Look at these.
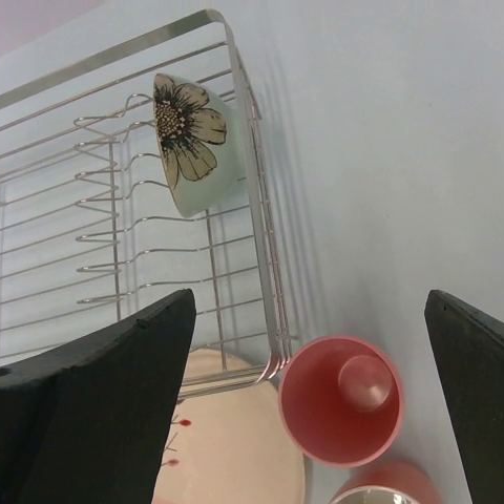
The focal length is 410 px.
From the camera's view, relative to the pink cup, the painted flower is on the left.
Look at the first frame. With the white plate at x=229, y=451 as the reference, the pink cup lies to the right in the picture.
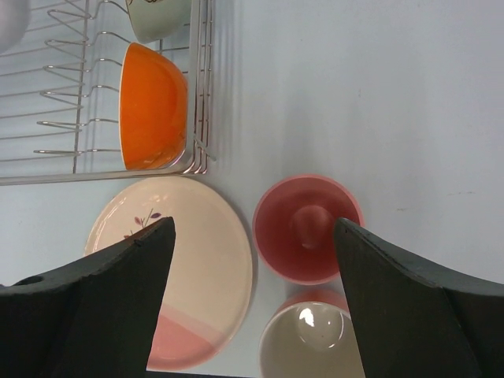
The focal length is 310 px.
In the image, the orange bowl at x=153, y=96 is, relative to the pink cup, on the left.
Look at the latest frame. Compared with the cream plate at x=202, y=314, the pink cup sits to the right in the photo.
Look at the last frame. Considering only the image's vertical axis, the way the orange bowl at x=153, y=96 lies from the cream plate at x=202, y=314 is up.
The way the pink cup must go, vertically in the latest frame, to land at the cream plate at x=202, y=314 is down.
